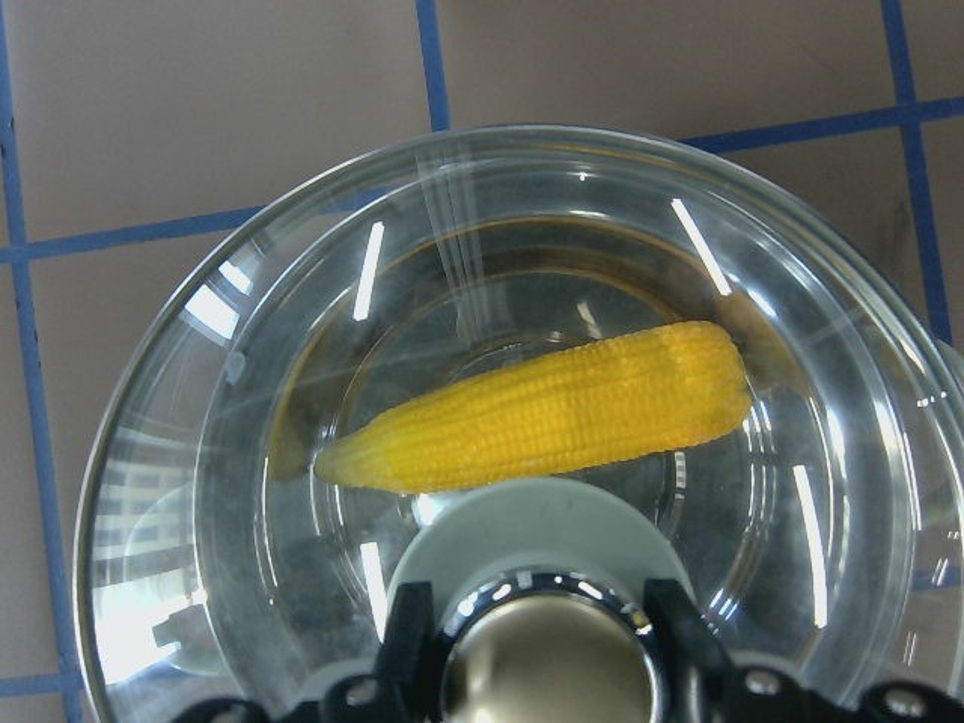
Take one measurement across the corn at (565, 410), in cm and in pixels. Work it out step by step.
Physical span ≈ 16.7 cm
Opposite edges: (316, 466), (744, 371)
Span in pixels = √((744 − 316)² + (466 − 371)²) = 438 px
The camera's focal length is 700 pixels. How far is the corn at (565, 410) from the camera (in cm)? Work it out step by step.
Distance from the camera = focal length × physical span / span in pixels = 700 × 16.7 / 438 = 26.7 cm
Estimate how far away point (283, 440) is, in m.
0.252
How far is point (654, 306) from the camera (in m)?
0.268
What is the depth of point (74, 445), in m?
0.380
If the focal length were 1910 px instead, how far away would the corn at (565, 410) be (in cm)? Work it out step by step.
Distance from the camera = focal length × physical span / span in pixels = 1910 × 16.7 / 438 = 72.8 cm
